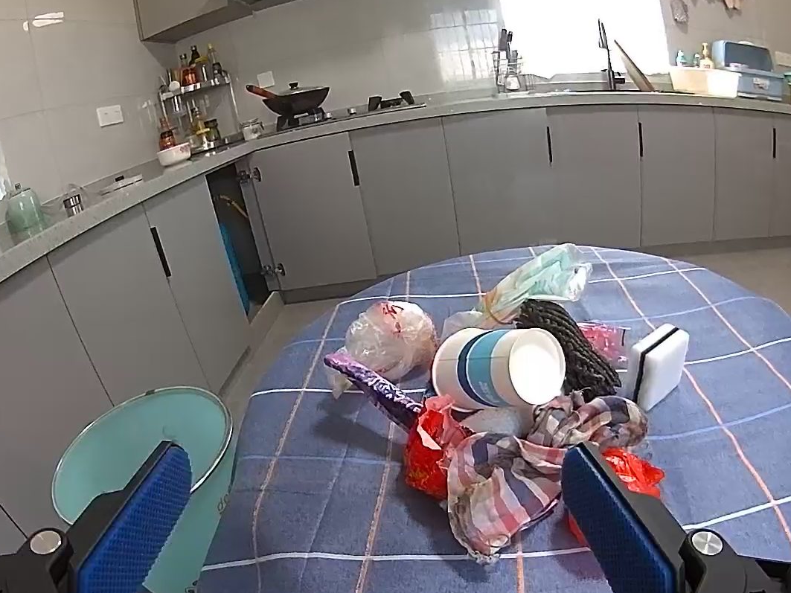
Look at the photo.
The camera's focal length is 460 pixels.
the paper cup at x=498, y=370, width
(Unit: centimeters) 5.4 cm
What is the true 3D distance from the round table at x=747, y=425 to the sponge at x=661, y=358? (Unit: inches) 3.9 in
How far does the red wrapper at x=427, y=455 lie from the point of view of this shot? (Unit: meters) 0.280 m
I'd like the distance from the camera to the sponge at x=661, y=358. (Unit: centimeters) 30.2 cm
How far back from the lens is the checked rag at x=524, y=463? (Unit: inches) 10.8 in
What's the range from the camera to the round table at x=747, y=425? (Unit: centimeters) 26.7 cm
